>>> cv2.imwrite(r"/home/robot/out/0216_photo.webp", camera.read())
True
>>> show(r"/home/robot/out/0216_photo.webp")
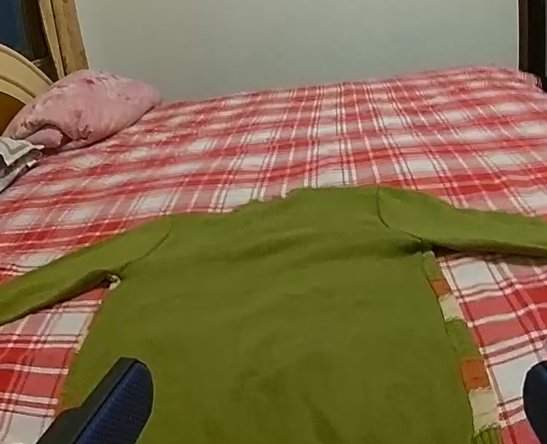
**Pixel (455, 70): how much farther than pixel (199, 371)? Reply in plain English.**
I'd say 1154 mm.

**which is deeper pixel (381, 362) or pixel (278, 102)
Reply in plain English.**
Pixel (278, 102) is further.

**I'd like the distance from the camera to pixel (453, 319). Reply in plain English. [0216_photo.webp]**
The depth is 407 mm.

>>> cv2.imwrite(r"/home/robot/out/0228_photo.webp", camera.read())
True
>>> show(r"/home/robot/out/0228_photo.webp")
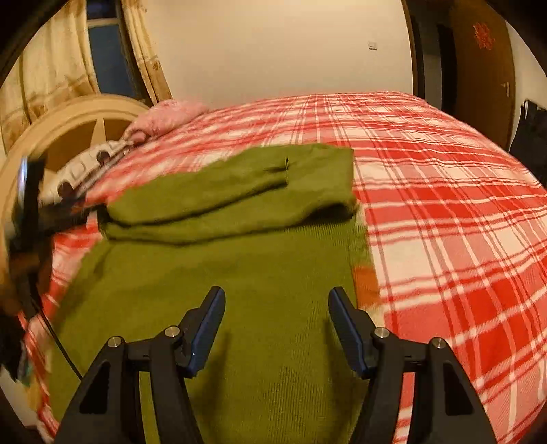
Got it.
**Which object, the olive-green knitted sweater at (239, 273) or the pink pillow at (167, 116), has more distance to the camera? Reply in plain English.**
That's the pink pillow.

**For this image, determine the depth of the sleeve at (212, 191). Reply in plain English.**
The depth is 282 mm.

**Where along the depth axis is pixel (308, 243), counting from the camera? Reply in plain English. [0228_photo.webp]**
Around 185 mm.

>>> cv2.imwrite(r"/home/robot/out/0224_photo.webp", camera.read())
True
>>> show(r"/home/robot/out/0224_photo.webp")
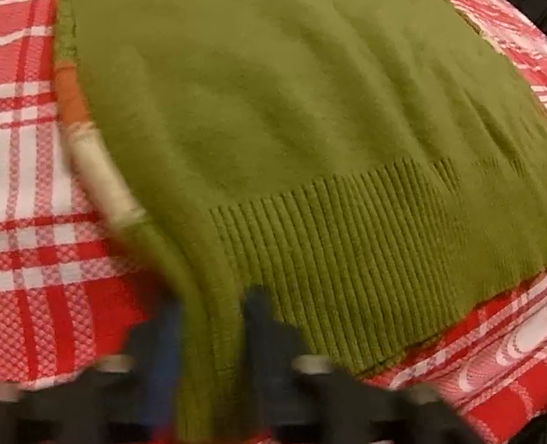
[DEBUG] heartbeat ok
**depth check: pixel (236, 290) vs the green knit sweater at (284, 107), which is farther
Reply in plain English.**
Probably the green knit sweater at (284, 107).

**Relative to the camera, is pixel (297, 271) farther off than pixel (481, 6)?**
Nope.

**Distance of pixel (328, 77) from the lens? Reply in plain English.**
I'd say 174 mm.

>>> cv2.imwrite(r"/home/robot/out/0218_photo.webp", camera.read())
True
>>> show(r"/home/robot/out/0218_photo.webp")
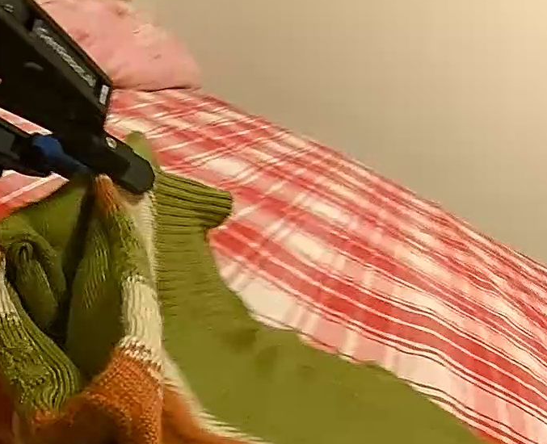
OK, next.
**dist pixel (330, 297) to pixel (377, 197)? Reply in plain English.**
Approximately 551 mm.

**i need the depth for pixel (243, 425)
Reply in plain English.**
It's 219 mm away.

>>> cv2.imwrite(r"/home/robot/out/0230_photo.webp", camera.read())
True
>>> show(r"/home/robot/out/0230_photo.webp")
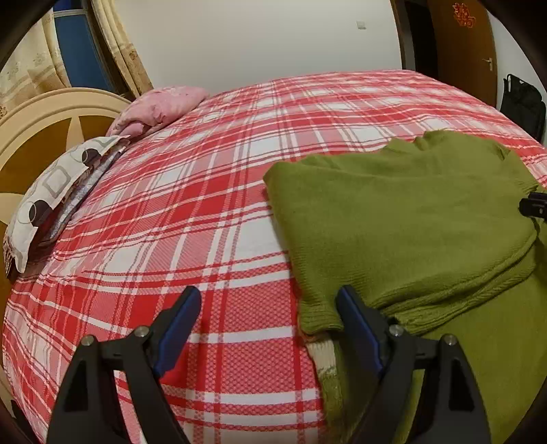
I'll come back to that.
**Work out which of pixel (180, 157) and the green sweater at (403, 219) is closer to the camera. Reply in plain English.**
The green sweater at (403, 219) is the nearer one.

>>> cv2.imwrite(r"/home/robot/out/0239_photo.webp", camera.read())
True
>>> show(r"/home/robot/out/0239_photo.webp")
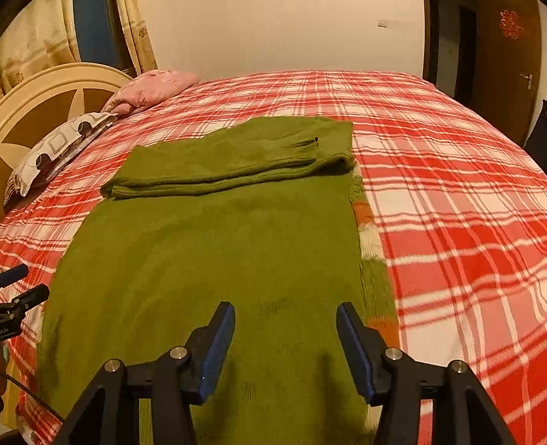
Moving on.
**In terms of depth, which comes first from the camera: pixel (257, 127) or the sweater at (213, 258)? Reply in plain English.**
The sweater at (213, 258), I think.

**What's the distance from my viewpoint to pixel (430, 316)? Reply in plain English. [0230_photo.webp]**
The depth is 80 mm.

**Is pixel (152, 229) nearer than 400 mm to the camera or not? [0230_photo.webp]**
Yep.

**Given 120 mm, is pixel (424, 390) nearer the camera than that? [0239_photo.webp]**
Yep.

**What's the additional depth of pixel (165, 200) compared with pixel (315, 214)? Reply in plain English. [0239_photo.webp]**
Around 67 mm deeper.

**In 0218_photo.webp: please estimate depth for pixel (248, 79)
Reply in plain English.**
Roughly 1792 mm.

